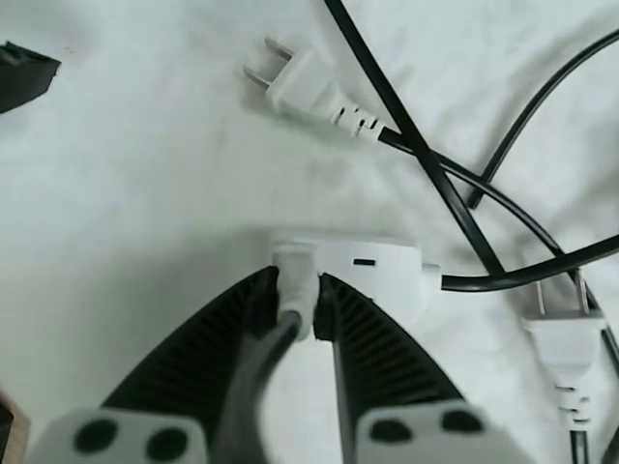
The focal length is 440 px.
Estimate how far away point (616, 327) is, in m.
0.153
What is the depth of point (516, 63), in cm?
15.3
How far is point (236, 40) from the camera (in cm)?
15.8
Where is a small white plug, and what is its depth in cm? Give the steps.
Location: (304, 92)
Endpoints: (292, 116), (333, 78)
Size in the image = √((333 − 292)² + (116 − 78)²) = 56 px
Real size ≈ 1.9 cm
Depth = focal length × real size ÷ size in the image = 440 × 1.9 ÷ 56 = 14.9 cm
